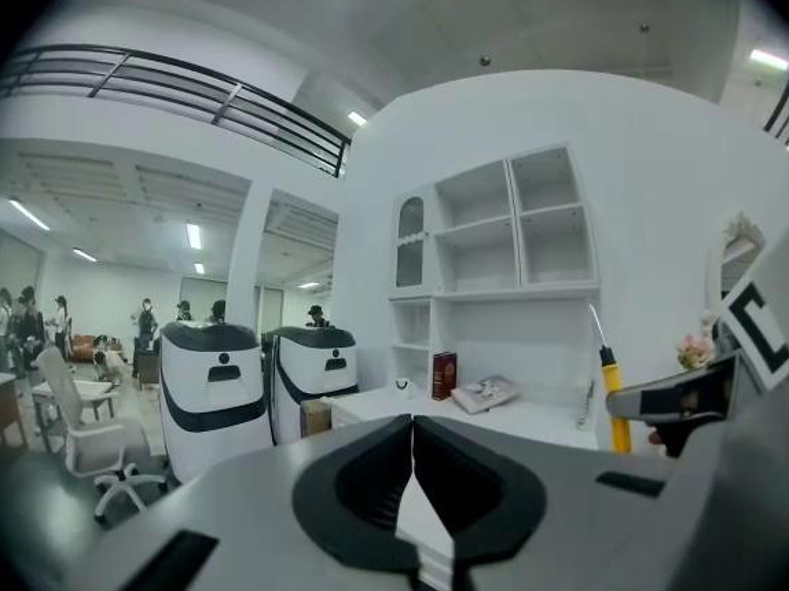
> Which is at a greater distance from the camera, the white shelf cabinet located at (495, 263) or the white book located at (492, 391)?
The white shelf cabinet.
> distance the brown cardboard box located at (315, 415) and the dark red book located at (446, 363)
Roughly 70.3 cm.
